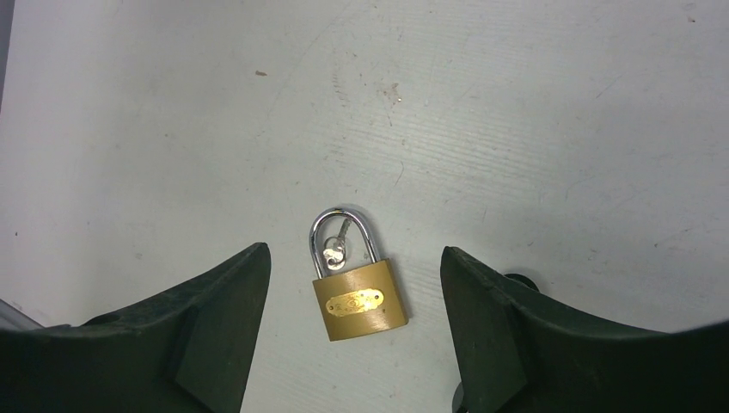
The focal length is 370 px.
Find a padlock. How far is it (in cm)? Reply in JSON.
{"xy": [358, 294], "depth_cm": 28.1}
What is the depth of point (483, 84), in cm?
26.1
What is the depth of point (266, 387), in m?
0.334
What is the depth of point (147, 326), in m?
0.067
